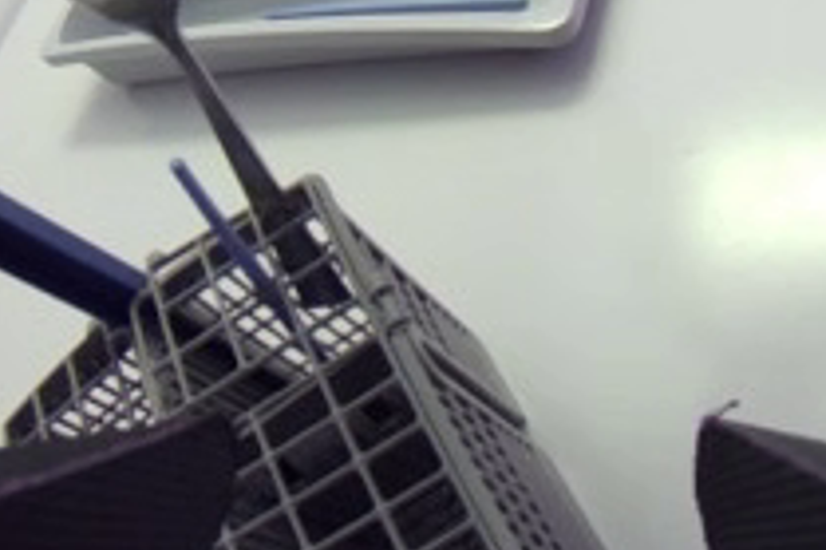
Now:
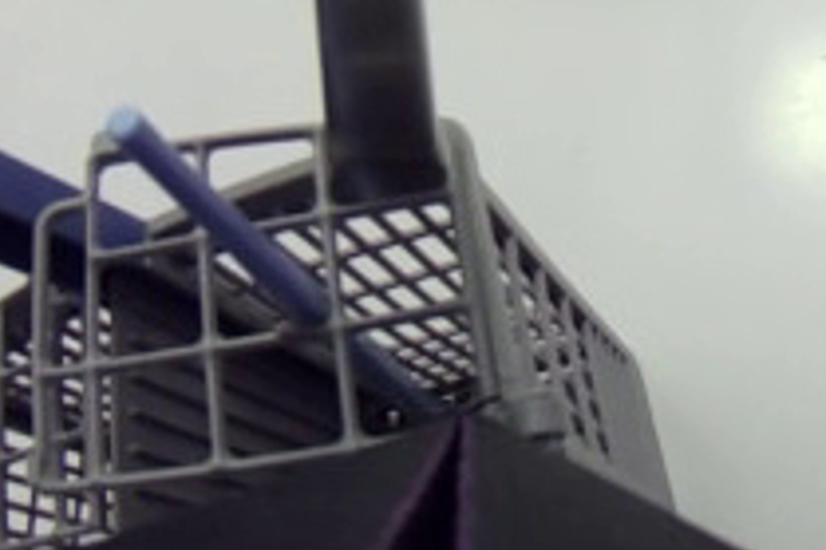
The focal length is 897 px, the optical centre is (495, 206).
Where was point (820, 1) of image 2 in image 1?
[683, 111]
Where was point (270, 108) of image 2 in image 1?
hidden
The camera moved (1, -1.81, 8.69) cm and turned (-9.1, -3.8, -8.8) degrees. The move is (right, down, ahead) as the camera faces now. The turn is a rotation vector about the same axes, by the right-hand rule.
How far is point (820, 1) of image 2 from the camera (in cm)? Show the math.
In image 1: (683, 111)
Lens distortion: too large to triangulate
Estimated depth ≈ 26.2 cm
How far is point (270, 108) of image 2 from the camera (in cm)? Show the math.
In image 1: hidden, so can't triangulate
Estimated depth ≈ 33.7 cm
